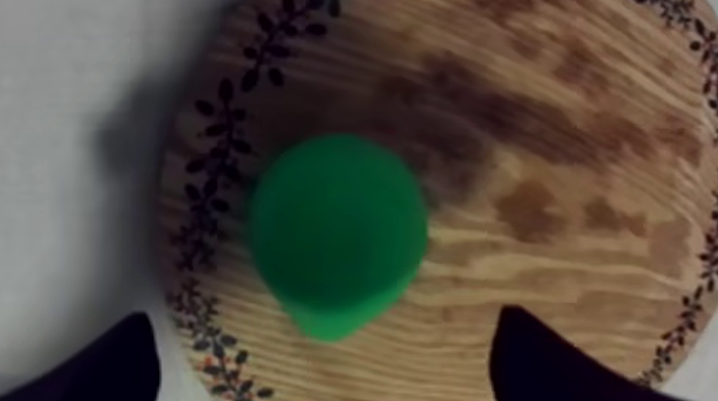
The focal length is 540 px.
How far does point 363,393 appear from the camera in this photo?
24.4cm

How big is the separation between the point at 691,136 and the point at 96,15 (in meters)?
0.27

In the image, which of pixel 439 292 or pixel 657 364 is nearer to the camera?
pixel 439 292

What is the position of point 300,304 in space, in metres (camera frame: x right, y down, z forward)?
(-0.020, 0.036, 0.181)

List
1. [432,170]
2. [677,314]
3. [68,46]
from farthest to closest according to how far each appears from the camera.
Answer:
[677,314]
[432,170]
[68,46]

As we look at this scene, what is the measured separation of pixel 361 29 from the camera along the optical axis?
0.636 feet

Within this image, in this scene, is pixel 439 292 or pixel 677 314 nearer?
pixel 439 292

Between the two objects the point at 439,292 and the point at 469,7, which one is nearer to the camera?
the point at 469,7

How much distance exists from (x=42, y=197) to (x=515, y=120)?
7.92 inches

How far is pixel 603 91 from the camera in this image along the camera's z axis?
0.721 feet

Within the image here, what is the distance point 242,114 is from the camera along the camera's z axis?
193 mm

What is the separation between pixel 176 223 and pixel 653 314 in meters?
0.25

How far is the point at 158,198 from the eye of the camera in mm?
196

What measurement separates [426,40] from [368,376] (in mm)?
152

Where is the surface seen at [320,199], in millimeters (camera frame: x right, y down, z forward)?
(-12, 0, 170)

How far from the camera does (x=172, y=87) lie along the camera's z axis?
7.58 inches

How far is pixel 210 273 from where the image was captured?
209mm

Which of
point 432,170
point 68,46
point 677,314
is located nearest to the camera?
point 68,46

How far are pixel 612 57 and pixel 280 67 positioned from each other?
144mm

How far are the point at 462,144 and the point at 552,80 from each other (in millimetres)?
49

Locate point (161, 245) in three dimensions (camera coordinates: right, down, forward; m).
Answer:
(-0.077, 0.017, 0.201)

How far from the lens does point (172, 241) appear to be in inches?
7.92

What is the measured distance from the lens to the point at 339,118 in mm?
203
